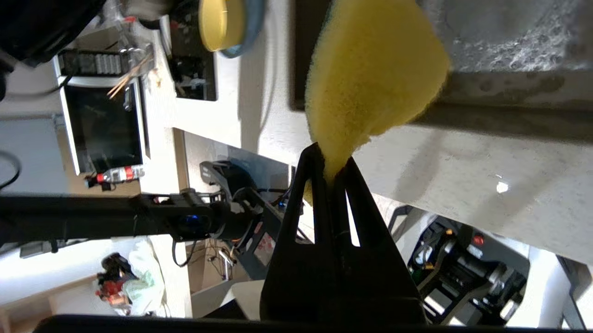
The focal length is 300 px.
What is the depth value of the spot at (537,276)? 0.803 metres.
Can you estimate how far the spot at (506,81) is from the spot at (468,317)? 0.955 metres.
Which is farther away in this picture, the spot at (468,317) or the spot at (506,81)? The spot at (468,317).
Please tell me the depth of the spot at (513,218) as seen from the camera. 0.278 metres.
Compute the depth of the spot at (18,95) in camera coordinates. 1.364 metres.
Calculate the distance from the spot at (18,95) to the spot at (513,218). 1.884 metres.
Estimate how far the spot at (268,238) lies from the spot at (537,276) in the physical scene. 0.749 metres.
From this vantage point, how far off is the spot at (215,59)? 0.732 metres.
